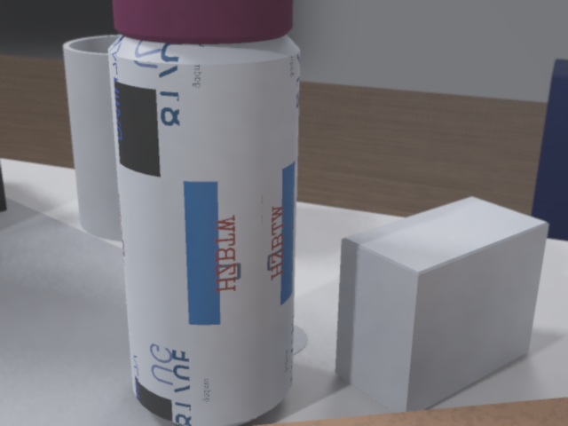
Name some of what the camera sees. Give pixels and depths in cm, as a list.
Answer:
- jar (208, 202): 22.0 cm

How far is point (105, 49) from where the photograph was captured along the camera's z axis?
438 mm

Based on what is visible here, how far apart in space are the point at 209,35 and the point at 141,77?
24 millimetres

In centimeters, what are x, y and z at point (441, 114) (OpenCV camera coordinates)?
(89.1, -55.5, 408.3)

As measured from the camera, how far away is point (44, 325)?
0.323 meters

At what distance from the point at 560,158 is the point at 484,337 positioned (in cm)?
140.7

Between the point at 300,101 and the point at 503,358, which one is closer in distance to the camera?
the point at 503,358

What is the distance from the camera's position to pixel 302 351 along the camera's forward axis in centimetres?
30.7

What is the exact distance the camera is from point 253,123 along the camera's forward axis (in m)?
0.216

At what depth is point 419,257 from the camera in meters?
0.253

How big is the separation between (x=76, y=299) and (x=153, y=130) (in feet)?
0.522

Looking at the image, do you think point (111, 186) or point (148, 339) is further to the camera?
point (111, 186)

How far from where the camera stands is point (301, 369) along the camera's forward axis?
29.4cm

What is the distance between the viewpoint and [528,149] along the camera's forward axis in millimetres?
3449

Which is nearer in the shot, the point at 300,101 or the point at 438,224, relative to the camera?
the point at 438,224

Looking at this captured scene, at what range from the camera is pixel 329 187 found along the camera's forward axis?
2892 mm

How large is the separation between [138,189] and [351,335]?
0.340 ft

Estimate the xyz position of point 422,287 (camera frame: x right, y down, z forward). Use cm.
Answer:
(4.7, 2.5, 24.5)
